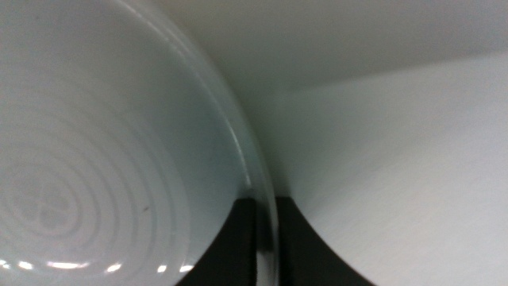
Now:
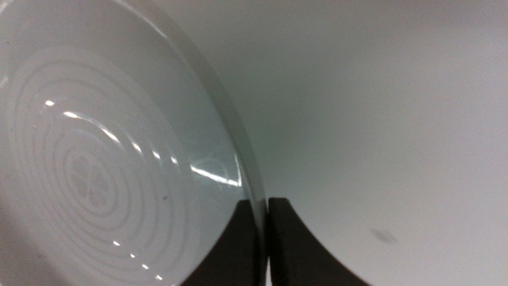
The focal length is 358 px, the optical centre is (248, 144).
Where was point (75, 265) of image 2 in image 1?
out of view
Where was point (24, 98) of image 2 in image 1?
out of view
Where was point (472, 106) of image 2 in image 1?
out of view
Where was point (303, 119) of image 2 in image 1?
out of view
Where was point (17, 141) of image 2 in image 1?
out of view
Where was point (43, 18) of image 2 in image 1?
out of view
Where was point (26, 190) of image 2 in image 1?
out of view
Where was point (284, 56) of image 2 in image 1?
out of view
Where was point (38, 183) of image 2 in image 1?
out of view
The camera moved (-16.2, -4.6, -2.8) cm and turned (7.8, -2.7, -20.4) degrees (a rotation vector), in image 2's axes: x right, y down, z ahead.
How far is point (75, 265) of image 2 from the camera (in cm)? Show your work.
Match in image 1: out of view, so can't triangulate
Depth ≈ 17.5 cm
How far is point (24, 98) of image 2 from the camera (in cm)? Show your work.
Match in image 1: out of view, so can't triangulate
Depth ≈ 14.1 cm
